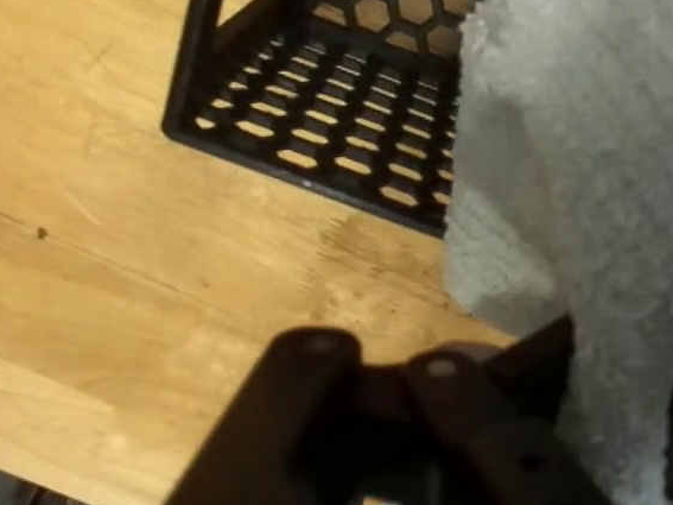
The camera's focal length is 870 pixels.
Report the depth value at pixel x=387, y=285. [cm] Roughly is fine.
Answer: 40 centimeters
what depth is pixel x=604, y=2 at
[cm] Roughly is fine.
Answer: 13 centimeters
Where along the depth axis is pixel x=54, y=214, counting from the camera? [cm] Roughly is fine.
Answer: 42 centimeters
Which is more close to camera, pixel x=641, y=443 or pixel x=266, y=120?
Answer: Pixel x=641, y=443
